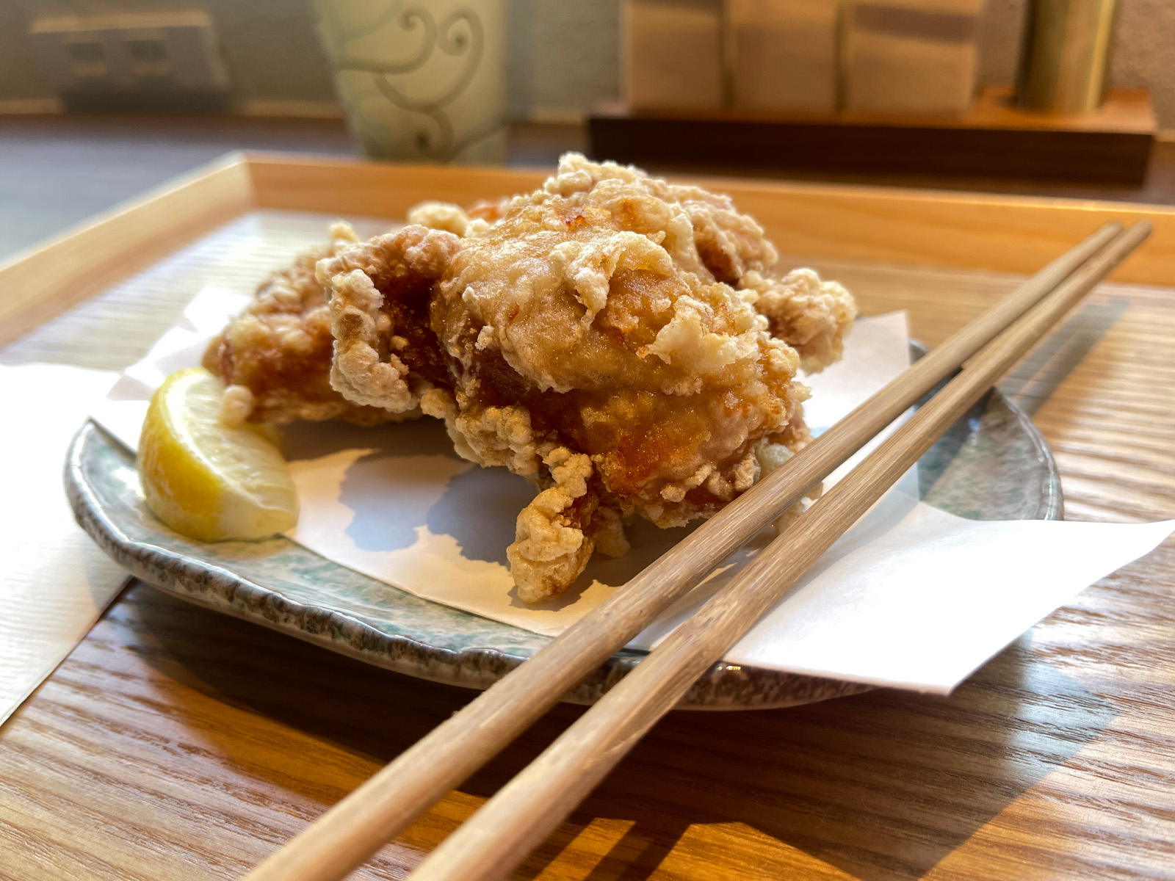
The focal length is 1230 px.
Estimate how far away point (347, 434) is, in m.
0.270
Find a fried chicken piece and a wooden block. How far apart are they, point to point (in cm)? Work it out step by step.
Fried chicken piece: pixel (590, 352), depth ≈ 20.8 cm
Wooden block: pixel (894, 141), depth ≈ 44.4 cm
Gap across the image ≈ 14.4 cm
Depth gap = 44.4 - 20.8 = 23.6 cm
Total distance = sqrt(gap across the image^2 + depth gap^2) = sqrt(14.4^2 + 23.6^2) = 27.6 cm
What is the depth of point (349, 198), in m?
0.445
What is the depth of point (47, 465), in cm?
27.9
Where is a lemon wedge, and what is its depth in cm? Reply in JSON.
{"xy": [211, 465], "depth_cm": 23.6}
